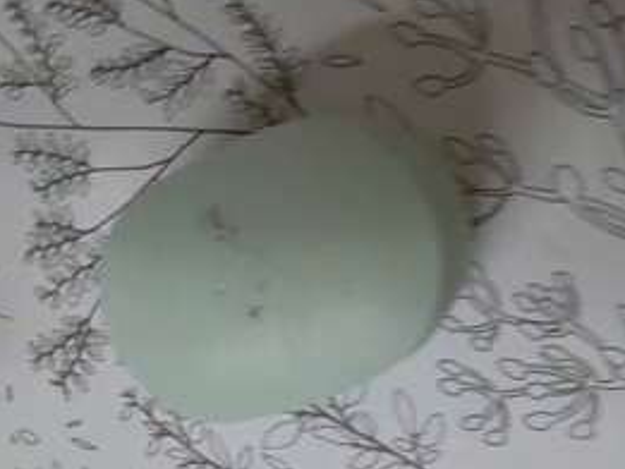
The distance from the camera to pixel column 437, row 233 is 128 mm.
The distance from the camera to pixel column 353, row 348 is 134 mm.
The distance from the camera to pixel column 489, row 388 is 154 mm.
The distance from the camera to pixel column 56, row 108 is 179 mm.
